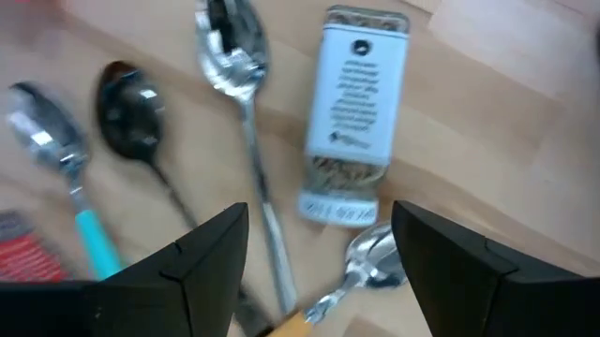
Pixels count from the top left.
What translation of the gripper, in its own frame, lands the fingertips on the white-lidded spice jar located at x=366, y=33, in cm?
Right by 2.1 cm, up by 6.4 cm and forward by 6.2 cm.

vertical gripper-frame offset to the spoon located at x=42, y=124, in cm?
Up by 1.6 cm.

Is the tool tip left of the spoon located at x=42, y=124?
No.

